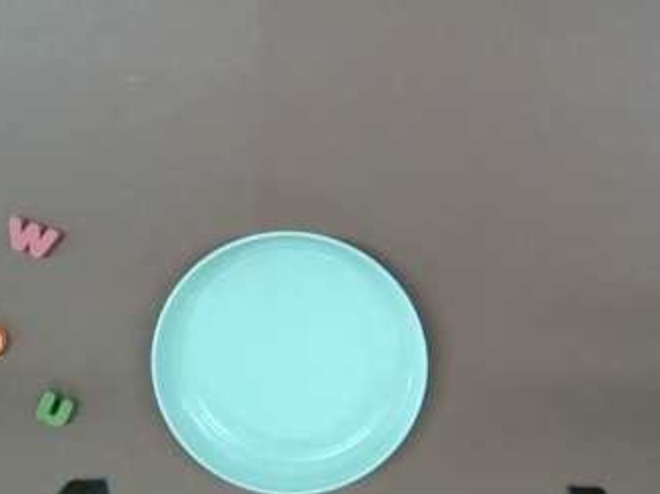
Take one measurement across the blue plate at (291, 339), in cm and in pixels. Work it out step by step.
Real size ≈ 19.8 cm
Edge pixels: (153, 364), (427, 364)
Size in the image = 427 - 153 = 274 px
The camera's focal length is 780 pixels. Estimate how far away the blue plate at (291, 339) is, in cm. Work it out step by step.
Distance from the camera = focal length · real size / size in the image = 780 · 19.8 / 274 = 56.4 cm
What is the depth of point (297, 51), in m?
0.553
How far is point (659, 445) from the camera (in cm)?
59.0
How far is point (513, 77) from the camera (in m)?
0.556
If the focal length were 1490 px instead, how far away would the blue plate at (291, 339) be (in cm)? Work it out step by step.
Distance from the camera = focal length · real size / size in the image = 1490 · 19.8 / 274 = 107.7 cm
